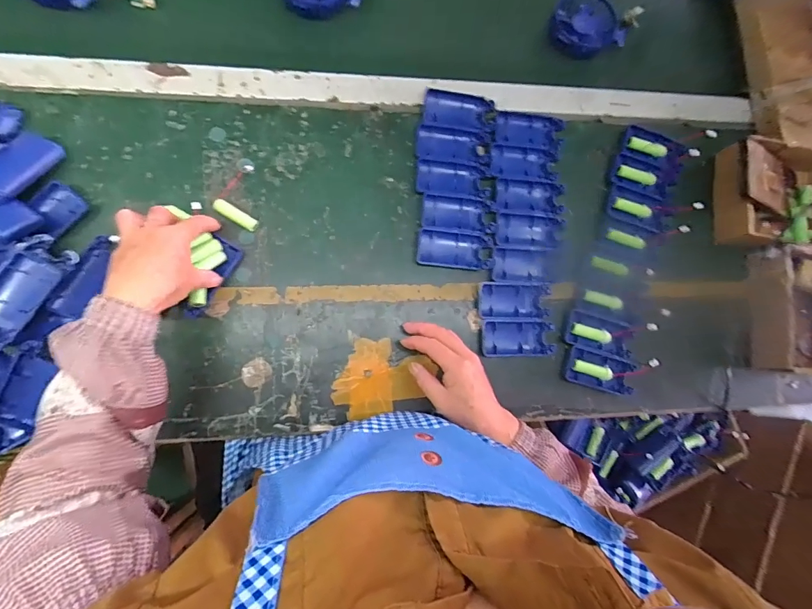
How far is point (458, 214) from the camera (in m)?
0.520
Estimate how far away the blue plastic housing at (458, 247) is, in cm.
52.3
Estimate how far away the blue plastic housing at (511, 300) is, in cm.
52.5
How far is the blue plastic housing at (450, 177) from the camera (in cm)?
53.1
